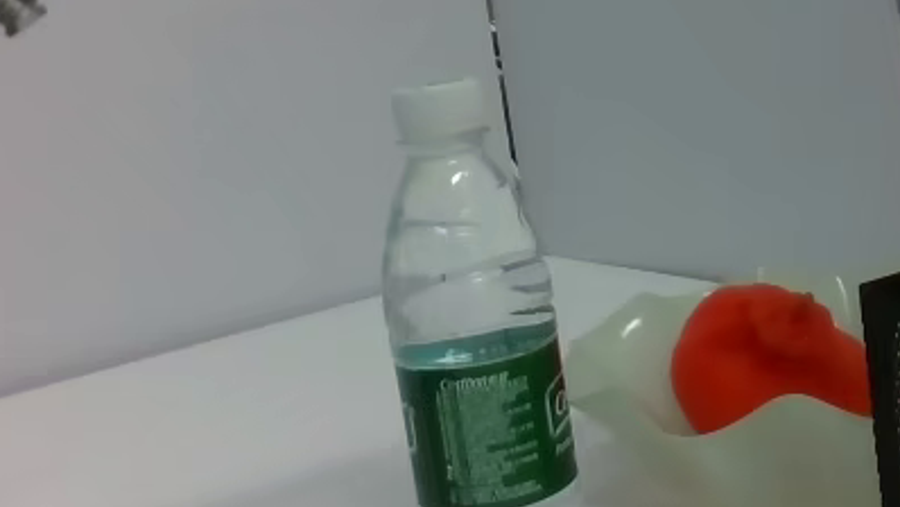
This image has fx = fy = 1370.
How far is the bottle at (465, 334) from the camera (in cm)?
48.2
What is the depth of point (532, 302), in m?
0.480
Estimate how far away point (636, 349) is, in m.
0.606
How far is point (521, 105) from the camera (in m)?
1.041
